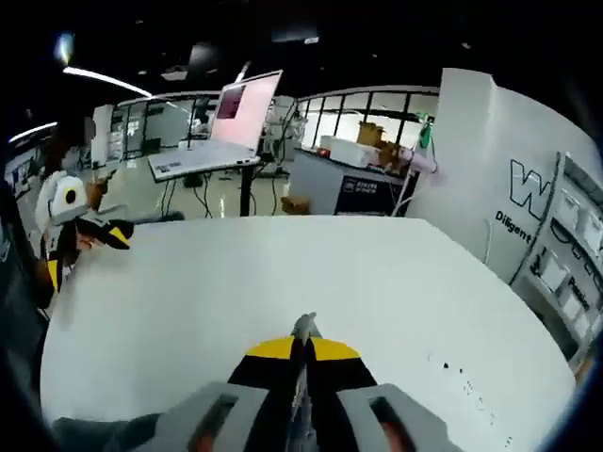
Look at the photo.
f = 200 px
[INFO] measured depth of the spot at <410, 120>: 2593 mm
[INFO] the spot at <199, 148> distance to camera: 509 mm
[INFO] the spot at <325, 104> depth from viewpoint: 4530 mm
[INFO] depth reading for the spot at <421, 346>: 228 mm
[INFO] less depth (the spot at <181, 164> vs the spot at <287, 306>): the spot at <287, 306>
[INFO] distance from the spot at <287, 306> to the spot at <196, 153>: 468 mm
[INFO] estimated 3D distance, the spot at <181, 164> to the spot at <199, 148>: 197 mm
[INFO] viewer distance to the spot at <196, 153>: 449 mm
